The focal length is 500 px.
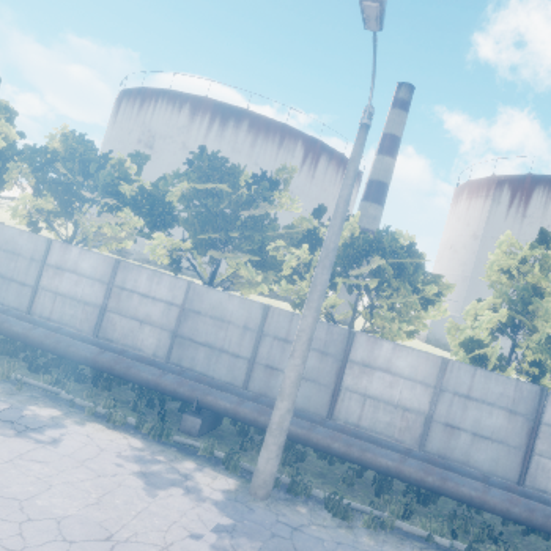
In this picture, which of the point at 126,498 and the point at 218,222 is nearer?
the point at 126,498

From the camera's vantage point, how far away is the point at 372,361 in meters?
15.5

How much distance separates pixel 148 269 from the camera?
18.0 m

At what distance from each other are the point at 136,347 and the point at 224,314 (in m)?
3.44

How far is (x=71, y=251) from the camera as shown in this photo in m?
19.0

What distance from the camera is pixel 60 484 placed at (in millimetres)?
9727

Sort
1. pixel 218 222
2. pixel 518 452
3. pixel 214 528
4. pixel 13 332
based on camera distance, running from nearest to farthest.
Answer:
pixel 214 528, pixel 518 452, pixel 13 332, pixel 218 222

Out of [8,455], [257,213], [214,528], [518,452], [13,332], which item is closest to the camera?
[214,528]

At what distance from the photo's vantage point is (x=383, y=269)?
18270mm

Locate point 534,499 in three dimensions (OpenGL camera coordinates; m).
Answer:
(6.44, -5.55, -12.00)

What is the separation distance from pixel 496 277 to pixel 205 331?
10.4 m

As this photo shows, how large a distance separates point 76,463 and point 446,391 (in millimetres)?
9985

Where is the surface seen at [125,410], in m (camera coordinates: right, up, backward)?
(-4.08, -3.72, -14.50)

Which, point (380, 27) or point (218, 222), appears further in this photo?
point (218, 222)

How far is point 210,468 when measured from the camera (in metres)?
12.0

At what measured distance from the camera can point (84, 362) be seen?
1495cm

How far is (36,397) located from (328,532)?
8.26 meters

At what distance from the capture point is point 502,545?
11101 mm

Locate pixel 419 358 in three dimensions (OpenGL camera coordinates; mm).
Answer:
(4439, -2514, -15032)

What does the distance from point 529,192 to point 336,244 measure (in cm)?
7570

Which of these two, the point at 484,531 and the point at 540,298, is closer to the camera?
the point at 484,531

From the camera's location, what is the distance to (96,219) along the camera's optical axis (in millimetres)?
23919

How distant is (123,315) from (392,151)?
65192mm
